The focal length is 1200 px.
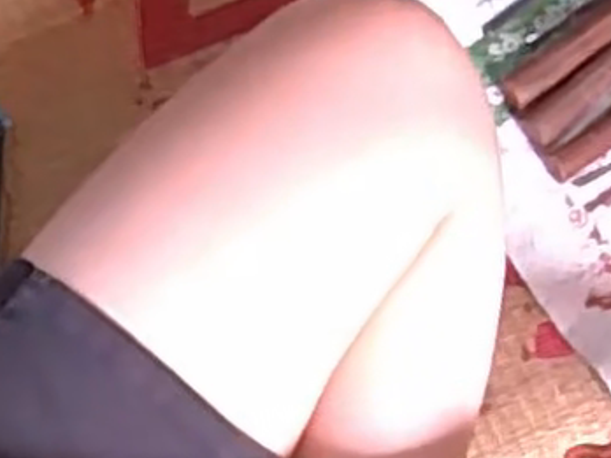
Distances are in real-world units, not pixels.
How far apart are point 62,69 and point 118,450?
0.310 metres

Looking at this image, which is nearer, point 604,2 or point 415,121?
point 415,121

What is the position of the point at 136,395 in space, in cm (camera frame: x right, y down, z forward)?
(-6.3, 6.3, 45.8)

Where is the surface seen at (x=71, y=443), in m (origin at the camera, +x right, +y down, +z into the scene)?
(-0.086, 0.079, 0.452)

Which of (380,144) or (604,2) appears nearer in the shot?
(380,144)

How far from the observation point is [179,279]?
0.478 metres

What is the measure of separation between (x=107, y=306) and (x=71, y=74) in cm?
26.2

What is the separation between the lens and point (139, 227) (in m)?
0.483

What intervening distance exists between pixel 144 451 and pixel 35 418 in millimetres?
42

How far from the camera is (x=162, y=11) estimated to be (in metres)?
0.706

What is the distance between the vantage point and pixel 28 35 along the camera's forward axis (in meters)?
0.708

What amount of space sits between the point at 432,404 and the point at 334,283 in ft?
0.227

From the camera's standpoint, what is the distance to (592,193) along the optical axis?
0.654 m

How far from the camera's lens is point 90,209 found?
498mm

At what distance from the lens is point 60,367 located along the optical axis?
18.13 inches

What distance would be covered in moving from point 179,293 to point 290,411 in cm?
6.6

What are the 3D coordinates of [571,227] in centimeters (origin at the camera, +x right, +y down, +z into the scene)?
(14.6, -0.1, 65.1)

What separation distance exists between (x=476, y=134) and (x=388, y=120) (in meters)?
0.045

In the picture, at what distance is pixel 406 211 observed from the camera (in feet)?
1.649

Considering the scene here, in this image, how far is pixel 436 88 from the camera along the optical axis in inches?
20.07
